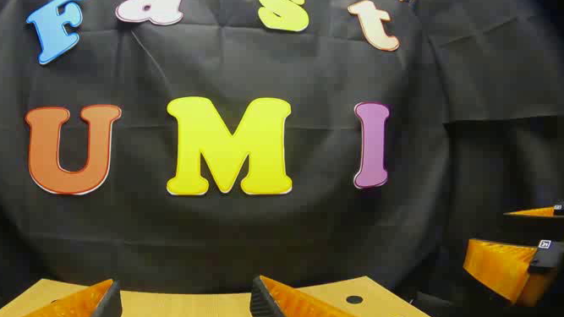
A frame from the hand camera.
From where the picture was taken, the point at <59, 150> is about 55.6 cm away.
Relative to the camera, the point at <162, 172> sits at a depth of 65.2 cm.
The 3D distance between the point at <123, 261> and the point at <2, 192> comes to 45.4 cm.
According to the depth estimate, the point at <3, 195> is 45.9 cm from the camera.
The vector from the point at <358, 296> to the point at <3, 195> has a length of 112.9 cm.
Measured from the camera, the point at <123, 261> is 59.5 cm away.
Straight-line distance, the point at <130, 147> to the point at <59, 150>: 21.7 cm.
